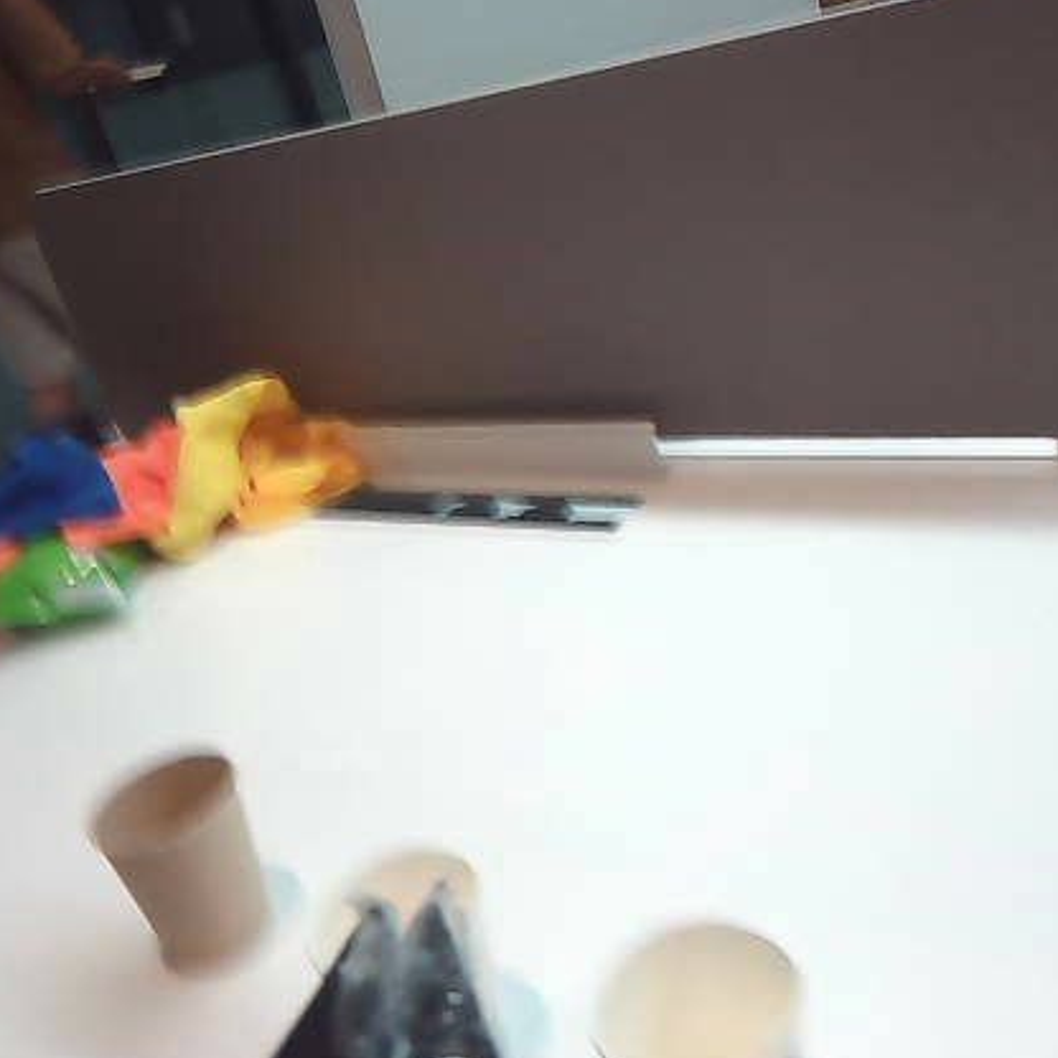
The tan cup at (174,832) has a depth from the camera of 61 cm.
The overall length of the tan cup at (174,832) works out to 10 cm.
